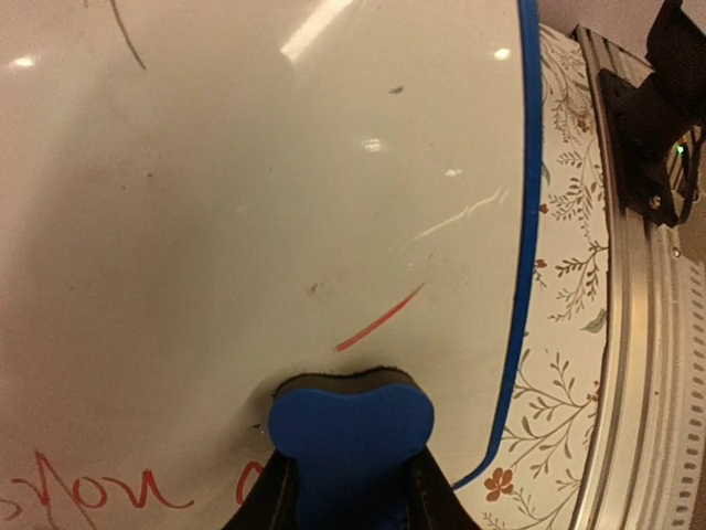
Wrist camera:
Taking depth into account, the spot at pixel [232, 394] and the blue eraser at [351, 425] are 3.1 cm apart.
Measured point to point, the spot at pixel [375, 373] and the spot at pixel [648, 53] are 35.6 cm apart.
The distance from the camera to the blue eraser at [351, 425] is 7.7 cm.
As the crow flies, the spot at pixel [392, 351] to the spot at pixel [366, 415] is 2.1 cm.
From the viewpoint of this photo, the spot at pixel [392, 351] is 9.4 cm away.
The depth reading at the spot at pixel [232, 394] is 8.7 cm.
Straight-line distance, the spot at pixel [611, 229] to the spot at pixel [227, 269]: 27.9 cm.
